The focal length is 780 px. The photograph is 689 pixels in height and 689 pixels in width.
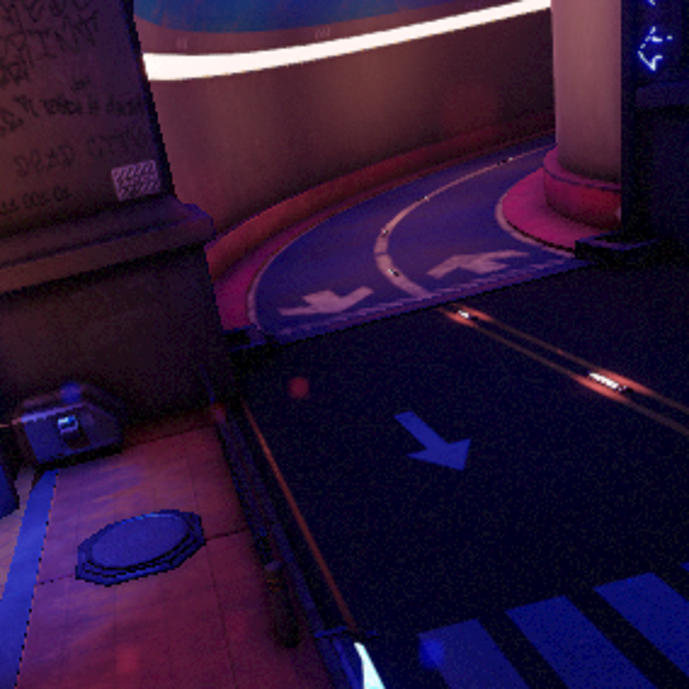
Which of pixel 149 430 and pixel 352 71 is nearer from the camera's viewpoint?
pixel 149 430

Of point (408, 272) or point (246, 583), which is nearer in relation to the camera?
point (246, 583)

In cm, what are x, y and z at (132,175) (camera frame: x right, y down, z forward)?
(-446, -333, 1652)

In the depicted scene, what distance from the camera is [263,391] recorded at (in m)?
18.3

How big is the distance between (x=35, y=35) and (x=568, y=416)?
478 inches

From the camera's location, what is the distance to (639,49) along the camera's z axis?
2385cm

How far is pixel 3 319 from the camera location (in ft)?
52.2

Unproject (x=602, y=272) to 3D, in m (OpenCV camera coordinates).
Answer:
(6.64, -1.58, 22.78)

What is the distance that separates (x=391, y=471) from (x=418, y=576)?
324 centimetres

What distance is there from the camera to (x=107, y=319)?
54.2ft

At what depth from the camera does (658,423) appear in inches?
522

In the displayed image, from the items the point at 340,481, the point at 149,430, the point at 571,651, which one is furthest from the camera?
the point at 149,430

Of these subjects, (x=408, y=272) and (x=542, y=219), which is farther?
(x=542, y=219)

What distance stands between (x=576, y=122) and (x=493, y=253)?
5838 mm

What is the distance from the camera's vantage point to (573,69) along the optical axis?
2994 cm

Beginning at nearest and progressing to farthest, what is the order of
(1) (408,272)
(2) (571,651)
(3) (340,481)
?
(2) (571,651)
(3) (340,481)
(1) (408,272)

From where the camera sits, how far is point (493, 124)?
61.4 metres

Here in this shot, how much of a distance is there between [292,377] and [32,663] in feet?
35.9

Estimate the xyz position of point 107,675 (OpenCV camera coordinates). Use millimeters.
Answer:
(-2811, 3940, 8402)

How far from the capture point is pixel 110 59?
1599cm

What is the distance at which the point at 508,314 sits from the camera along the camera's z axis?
67.9 ft

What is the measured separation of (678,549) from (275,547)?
5.09m

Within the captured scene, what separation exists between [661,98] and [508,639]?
17313mm
